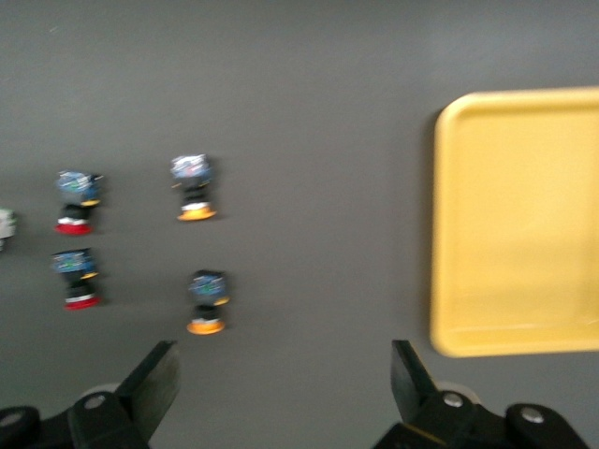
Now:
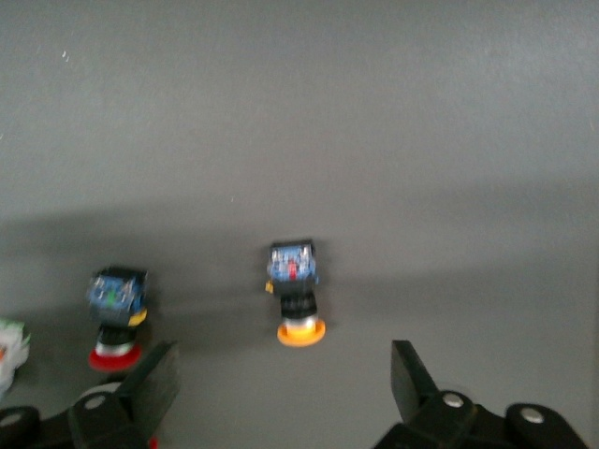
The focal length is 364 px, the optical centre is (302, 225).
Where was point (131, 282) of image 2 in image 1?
[85, 175]
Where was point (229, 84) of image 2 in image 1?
[155, 53]
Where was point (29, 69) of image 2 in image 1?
[27, 34]
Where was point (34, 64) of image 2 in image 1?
[30, 31]
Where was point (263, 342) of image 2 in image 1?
[173, 226]
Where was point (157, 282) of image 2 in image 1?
[104, 180]
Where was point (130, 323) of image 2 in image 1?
[83, 202]
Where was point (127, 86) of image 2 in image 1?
[91, 50]
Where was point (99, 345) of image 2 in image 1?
[61, 217]
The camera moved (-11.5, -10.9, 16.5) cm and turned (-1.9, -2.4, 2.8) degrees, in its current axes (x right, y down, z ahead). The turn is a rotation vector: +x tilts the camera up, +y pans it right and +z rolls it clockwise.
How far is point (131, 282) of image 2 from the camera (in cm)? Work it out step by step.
In image 1: (85, 175)
Lens distortion: small
Without the rotation = (85, 175) rotated by (1.9, 2.4, -2.8) degrees = (102, 174)
Disparity in y = 174 − 282 = -108 px
Pixels from centre = 174 − 225 = -51 px
Depth = (focal length × move down − pixels from centre × move ahead) ÷ disparity = (364 × (-10.9) − (-51) × 16.5) ÷ (-108) = (-3967.6 − (-841.5)) ÷ (-108) = -3126.1 ÷ (-108) = 28.9 cm
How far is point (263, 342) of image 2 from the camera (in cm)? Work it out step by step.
In image 1: (173, 226)
Lens distortion: small
Without the rotation = (173, 226) rotated by (1.9, 2.4, -2.8) degrees = (190, 220)
Disparity in y = 220 − 342 = -122 px
Pixels from centre = 220 − 225 = -5 px
Depth = (focal length × move down − pixels from centre × move ahead) ÷ disparity = (364 × (-10.9) − (-5) × 16.5) ÷ (-122) = (-3967.6 − (-82.5)) ÷ (-122) = -3885.1 ÷ (-122) = 31.8 cm
